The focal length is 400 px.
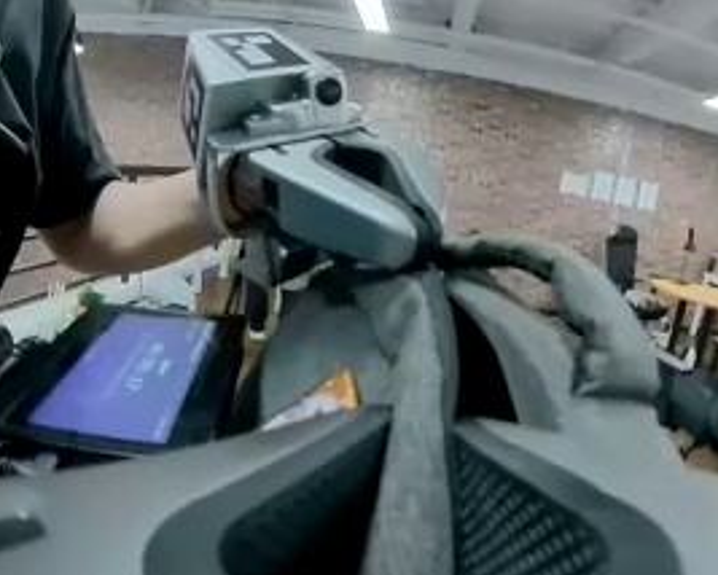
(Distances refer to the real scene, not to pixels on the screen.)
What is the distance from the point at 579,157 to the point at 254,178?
14.443 feet

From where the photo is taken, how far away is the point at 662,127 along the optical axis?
3.36m

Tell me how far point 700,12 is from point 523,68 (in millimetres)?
1884

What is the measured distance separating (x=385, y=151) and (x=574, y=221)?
14.366 ft

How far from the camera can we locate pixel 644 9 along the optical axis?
2.29 metres

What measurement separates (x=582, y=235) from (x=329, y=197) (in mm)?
4470

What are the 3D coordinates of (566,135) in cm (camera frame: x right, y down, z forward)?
(215.4, -154.0, 367.4)

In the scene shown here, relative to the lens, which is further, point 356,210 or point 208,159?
point 208,159

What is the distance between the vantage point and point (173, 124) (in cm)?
414.6

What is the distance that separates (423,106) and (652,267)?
10.165 ft

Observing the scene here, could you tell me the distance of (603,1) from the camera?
239.7 centimetres

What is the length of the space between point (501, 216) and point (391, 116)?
1.60 metres

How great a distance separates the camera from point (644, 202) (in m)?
3.64

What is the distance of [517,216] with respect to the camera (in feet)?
13.27

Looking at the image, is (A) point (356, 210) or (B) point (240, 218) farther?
(B) point (240, 218)

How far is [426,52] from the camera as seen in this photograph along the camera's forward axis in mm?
3603

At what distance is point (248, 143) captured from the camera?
0.21 meters

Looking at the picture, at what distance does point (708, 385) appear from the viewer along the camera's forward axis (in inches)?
52.01

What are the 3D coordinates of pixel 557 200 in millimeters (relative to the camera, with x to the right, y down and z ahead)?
(2097, -877, 3891)

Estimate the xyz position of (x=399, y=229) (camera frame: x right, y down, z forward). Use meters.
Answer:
(0.016, -0.023, 0.163)
